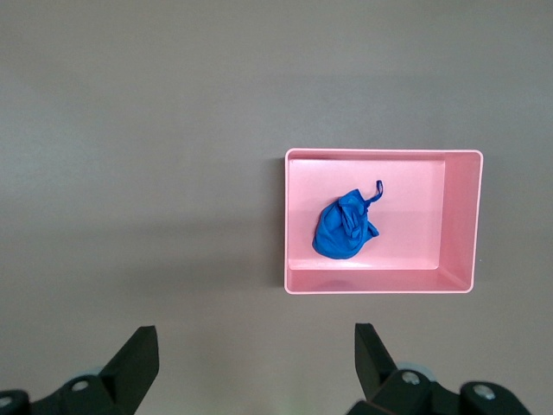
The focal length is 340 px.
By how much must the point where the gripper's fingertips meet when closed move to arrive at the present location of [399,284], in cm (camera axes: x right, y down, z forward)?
(22.8, 7.7, 43.4)

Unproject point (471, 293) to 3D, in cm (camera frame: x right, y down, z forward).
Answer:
(38.6, 17.0, 66.4)

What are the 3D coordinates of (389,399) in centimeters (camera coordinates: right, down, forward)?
(3.1, 5.4, 9.4)

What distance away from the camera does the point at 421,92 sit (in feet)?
2.010

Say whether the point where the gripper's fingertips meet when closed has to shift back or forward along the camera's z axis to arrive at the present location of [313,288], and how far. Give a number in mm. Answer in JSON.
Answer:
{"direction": "forward", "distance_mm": 418}

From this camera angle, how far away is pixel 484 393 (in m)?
0.094

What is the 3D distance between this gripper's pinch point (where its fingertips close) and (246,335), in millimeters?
548

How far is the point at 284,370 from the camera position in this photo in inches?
26.87

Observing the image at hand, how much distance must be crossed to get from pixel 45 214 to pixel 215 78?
0.418m

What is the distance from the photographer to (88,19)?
0.593 m

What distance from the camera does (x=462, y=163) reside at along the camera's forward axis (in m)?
0.584

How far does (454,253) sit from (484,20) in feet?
1.396

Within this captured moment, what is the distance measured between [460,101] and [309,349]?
56.0 cm

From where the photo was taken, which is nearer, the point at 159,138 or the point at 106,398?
the point at 106,398

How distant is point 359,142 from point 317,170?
0.094m

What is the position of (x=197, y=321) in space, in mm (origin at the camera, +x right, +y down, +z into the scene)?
(-163, 225, 668)

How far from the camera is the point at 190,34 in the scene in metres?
0.597

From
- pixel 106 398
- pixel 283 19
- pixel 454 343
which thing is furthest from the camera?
pixel 454 343

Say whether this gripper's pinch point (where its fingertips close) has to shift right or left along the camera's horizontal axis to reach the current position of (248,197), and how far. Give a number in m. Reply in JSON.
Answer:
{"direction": "left", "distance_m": 0.047}

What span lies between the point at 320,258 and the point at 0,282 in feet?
2.079

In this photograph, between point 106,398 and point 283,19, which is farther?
point 283,19

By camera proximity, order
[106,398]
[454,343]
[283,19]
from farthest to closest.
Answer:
[454,343] → [283,19] → [106,398]

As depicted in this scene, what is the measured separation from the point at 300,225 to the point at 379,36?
0.373 metres

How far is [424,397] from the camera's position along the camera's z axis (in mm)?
96

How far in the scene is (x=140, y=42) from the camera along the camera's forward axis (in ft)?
1.963

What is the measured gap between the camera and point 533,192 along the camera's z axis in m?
0.638

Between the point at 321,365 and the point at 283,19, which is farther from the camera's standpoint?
the point at 321,365
